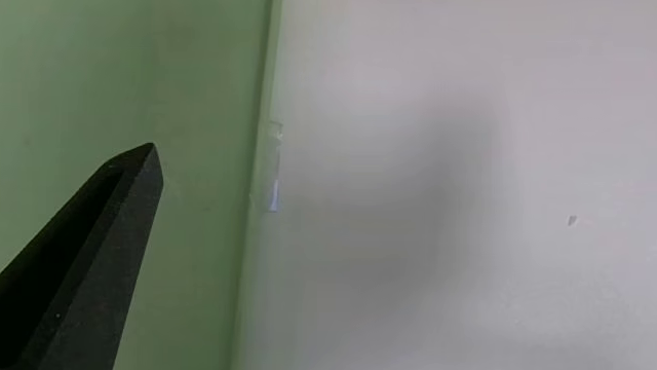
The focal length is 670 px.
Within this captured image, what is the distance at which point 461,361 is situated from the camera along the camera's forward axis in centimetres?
21.3

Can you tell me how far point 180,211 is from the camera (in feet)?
0.73

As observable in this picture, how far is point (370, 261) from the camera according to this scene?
22.0 centimetres

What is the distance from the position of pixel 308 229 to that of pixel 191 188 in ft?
0.14

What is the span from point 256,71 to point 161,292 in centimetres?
8.0

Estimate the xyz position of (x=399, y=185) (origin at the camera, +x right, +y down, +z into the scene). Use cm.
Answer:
(2.4, 0.0, 22.4)

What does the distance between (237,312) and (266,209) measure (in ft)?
0.12

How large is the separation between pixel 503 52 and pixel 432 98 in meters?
0.03

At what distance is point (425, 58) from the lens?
9.11 inches

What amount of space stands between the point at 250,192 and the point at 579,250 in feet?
0.36

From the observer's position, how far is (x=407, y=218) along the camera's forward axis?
222 millimetres

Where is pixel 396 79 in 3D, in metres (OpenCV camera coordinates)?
(0.024, -0.036, 0.230)

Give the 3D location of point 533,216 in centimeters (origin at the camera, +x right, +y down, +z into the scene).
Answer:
(6.9, 1.1, 22.1)

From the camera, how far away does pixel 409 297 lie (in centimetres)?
21.7

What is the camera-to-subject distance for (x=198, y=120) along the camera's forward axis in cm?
22.8

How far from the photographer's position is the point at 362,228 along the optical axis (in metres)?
0.22

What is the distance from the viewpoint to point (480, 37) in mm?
232

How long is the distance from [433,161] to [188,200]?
8.3 cm
